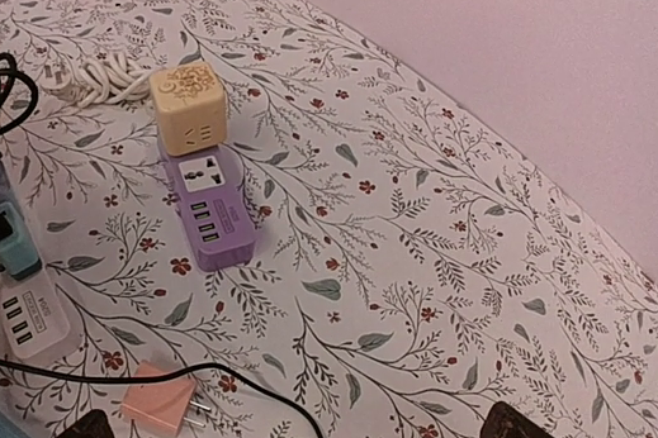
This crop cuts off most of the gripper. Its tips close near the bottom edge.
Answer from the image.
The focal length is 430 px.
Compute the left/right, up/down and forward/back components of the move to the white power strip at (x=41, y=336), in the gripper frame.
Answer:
Left by 17.7 cm; down by 10.0 cm; forward by 14.0 cm.
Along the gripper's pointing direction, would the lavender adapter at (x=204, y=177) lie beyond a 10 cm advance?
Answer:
Yes.
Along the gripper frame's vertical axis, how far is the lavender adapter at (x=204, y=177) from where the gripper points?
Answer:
Down by 3.7 cm.
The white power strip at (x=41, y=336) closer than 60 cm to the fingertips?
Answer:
Yes.
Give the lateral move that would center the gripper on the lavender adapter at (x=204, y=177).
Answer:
Left by 7.5 cm.
